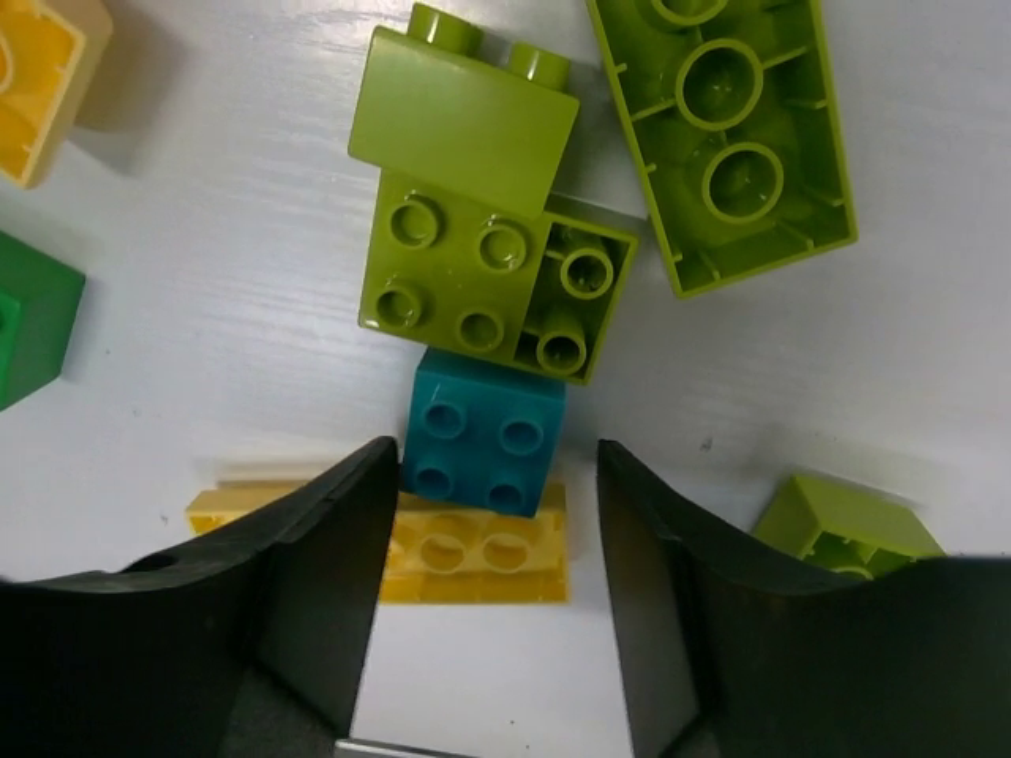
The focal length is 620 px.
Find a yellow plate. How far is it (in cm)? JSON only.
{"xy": [474, 553], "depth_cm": 15.7}
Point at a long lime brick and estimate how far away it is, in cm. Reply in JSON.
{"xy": [727, 127], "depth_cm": 9.7}
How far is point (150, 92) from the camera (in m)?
0.12
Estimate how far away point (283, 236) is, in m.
0.13
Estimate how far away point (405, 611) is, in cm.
18.1
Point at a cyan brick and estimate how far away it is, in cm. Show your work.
Location: (482, 431)
Edges: (409, 418), (553, 454)
Size in the image = √((553 - 409)² + (454 - 418)²) = 148 px
True size ≈ 3.1 cm
Distance from the camera = focal length × true size / size in the image = 620 × 3.1 / 148 = 13.0 cm
